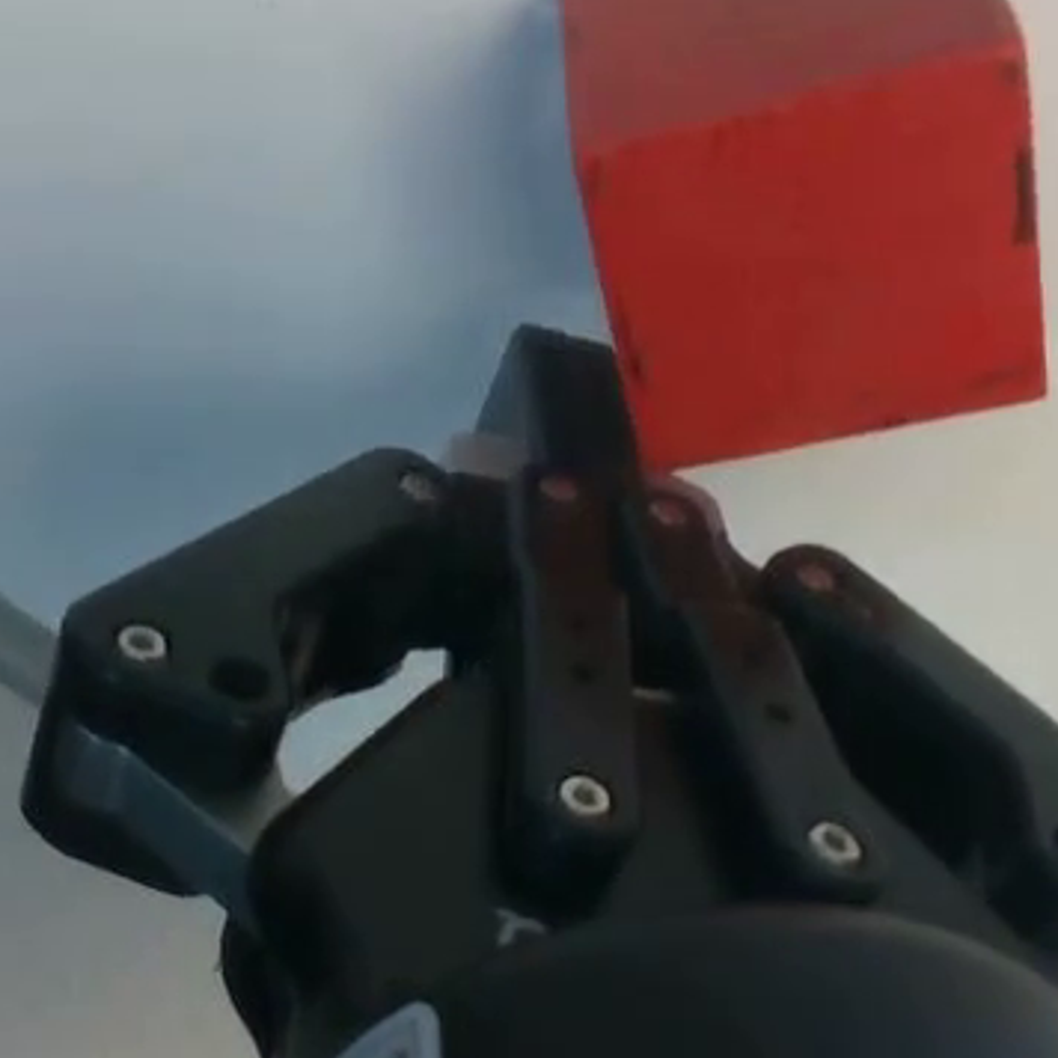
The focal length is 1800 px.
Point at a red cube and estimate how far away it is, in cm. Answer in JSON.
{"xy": [803, 179], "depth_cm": 19.5}
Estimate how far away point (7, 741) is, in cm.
36.5
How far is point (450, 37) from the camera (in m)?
0.26
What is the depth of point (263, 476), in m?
0.31
